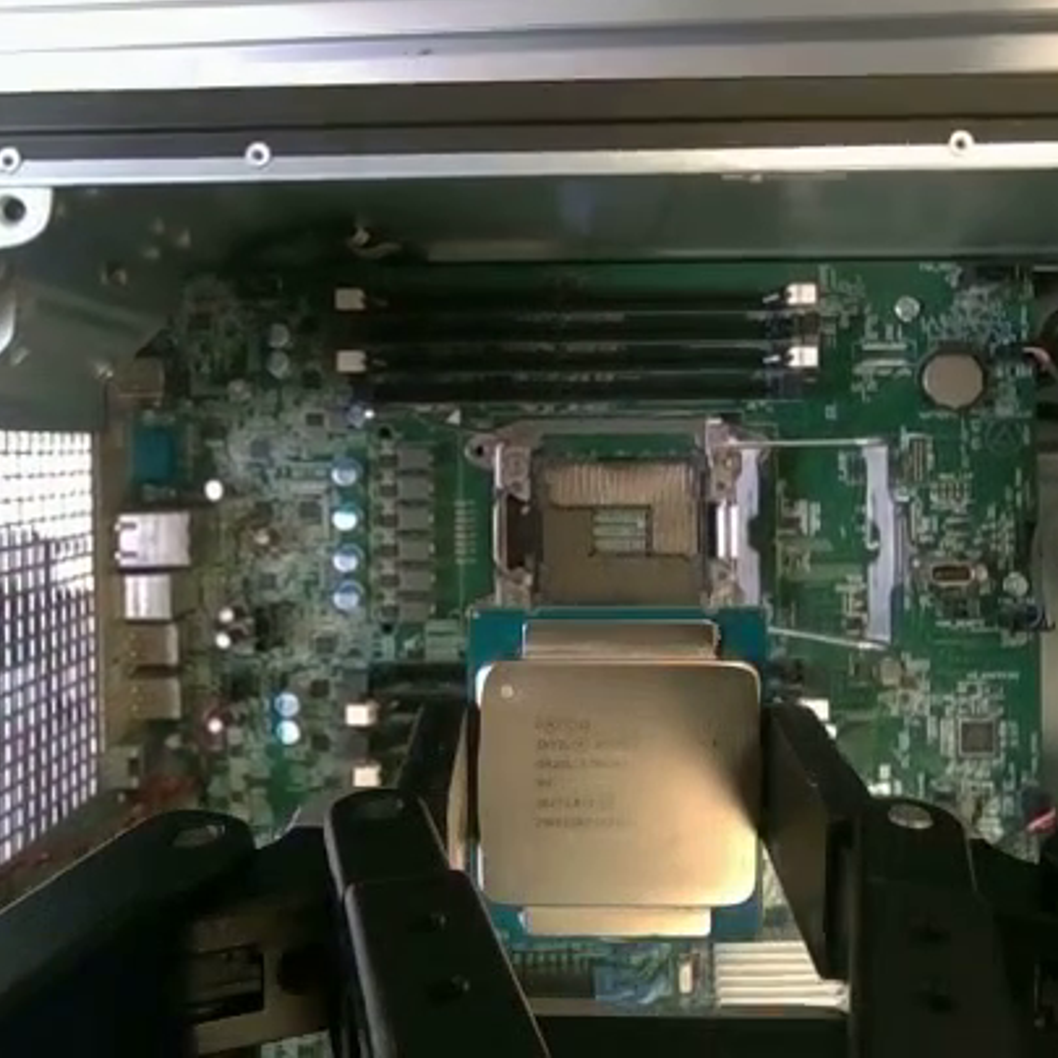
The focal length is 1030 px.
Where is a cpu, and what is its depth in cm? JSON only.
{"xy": [617, 777], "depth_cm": 13.6}
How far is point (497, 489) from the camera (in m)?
0.35
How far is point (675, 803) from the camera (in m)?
0.14
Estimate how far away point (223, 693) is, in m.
0.35
